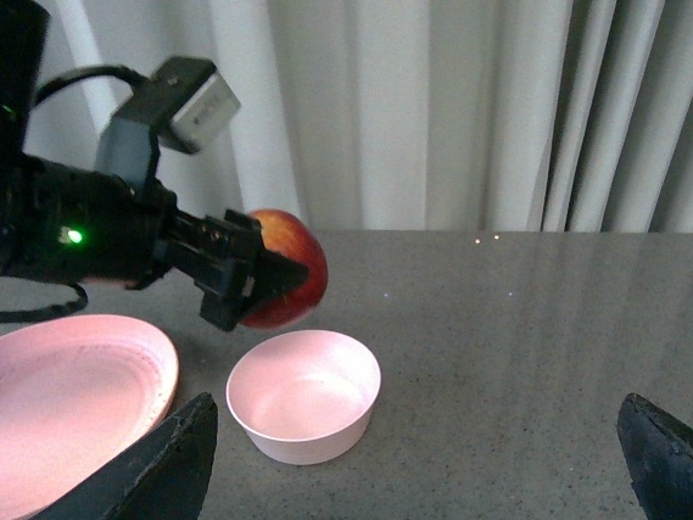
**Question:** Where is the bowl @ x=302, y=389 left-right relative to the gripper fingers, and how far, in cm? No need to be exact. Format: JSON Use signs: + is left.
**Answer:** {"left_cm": 8}

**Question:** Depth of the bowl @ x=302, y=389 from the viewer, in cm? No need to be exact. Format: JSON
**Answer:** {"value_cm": 43}

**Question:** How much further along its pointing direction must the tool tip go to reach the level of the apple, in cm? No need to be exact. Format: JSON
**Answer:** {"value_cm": 23}

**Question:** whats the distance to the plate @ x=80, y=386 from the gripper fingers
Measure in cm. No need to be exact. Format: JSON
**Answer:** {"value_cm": 44}

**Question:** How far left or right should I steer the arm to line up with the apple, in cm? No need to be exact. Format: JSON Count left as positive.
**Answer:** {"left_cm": 7}

